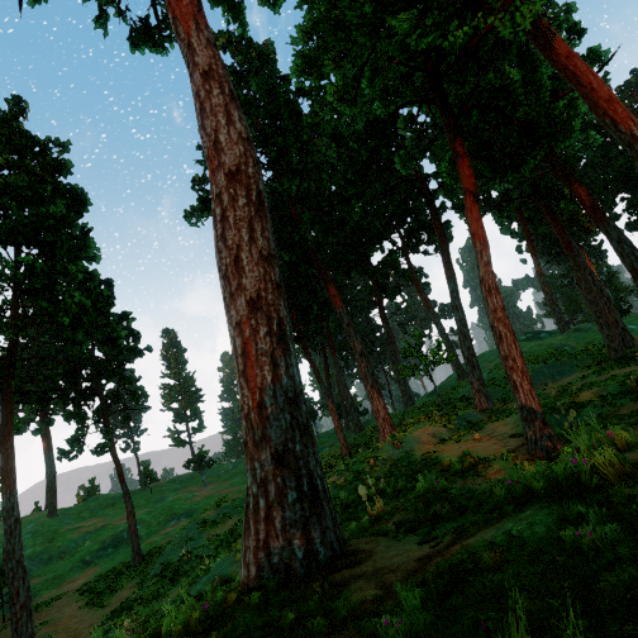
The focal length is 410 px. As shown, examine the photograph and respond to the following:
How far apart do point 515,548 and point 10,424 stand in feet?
80.6

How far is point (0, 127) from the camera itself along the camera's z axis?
25.6 m

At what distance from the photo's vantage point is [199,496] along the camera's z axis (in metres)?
45.6

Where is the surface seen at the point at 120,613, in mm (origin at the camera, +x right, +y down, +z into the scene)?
(-10184, 15182, 20830)

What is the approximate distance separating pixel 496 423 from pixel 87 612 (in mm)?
26021

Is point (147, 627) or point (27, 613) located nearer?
point (147, 627)

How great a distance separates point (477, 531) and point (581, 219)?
60.5 m

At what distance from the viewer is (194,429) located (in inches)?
2702

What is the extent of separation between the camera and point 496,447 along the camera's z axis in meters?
12.8

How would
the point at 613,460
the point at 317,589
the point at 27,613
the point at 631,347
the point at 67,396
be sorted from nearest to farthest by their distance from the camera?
the point at 613,460
the point at 317,589
the point at 27,613
the point at 631,347
the point at 67,396

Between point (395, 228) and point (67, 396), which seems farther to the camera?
point (395, 228)

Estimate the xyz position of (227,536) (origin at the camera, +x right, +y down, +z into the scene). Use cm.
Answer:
(-558, 1328, 2461)

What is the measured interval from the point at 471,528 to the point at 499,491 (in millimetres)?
566

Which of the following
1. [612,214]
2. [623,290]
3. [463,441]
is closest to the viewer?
[463,441]

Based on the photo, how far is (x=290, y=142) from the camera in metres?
34.0

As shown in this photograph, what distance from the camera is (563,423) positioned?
13.2m

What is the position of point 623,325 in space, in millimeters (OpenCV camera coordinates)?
(22483, 547, 29314)

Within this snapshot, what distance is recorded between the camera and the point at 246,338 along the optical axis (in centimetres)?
658

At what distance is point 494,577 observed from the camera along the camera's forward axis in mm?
2992

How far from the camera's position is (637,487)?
3.25 metres

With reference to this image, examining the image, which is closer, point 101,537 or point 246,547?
point 246,547

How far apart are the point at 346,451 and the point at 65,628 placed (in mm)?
19690

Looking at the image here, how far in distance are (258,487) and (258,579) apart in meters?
1.13
